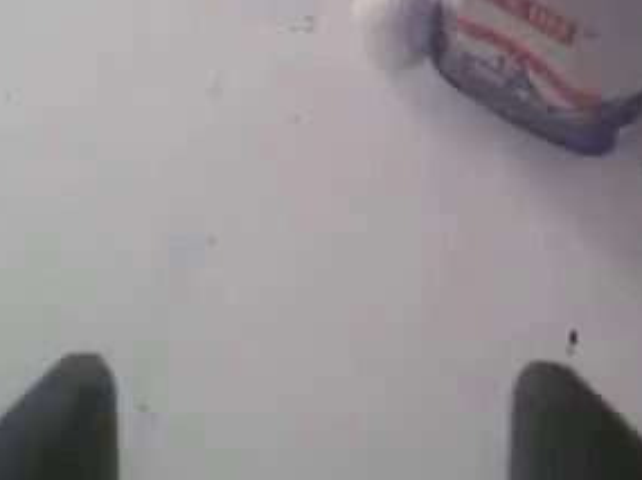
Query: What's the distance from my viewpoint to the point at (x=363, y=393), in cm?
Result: 24.8 centimetres.
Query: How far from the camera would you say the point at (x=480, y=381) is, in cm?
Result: 24.5 centimetres, roughly.
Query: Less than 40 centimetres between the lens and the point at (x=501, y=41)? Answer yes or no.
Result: Yes
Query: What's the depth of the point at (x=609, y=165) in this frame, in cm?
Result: Depth: 24.6 centimetres.
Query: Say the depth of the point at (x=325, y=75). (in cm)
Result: It's roughly 25.7 centimetres from the lens.
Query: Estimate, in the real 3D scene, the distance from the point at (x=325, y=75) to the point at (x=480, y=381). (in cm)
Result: That's roughly 7.8 centimetres.
